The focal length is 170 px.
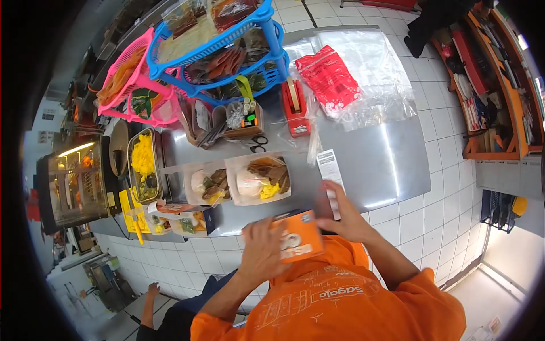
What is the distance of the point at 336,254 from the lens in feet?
1.471

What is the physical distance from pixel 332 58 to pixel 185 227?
0.779 meters

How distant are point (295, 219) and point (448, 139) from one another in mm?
1848

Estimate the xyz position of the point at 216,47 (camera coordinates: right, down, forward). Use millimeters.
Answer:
(-129, -208, 223)

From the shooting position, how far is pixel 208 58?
342 millimetres

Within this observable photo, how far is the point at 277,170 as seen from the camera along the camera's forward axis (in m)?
0.512

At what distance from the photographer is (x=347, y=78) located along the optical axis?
1.486 feet

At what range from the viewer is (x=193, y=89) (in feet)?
1.122

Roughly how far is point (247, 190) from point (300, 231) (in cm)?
21.9

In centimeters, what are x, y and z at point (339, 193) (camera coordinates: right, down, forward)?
(10.4, 5.3, 36.9)

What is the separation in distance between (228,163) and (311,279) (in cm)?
38.9

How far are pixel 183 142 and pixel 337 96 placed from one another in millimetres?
593

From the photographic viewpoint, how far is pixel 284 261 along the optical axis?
35.0cm

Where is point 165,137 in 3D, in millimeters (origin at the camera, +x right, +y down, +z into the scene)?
(-548, -138, 604)

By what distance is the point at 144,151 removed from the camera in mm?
536

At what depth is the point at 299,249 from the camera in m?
0.358

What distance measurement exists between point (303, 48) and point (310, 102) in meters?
0.212

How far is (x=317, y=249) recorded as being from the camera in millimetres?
356
